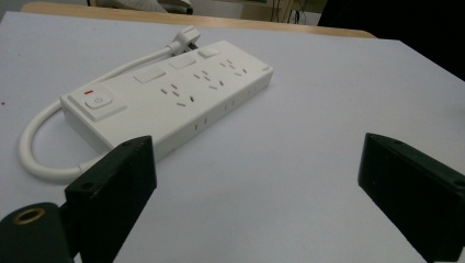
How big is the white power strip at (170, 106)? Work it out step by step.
True span ≈ 21.6 cm
Edges: (82, 136), (273, 73)
Span in the image = √((273 − 82)² + (136 − 73)²) = 201 px
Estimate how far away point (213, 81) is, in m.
0.251
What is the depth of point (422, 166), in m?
0.071
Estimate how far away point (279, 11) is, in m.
1.644
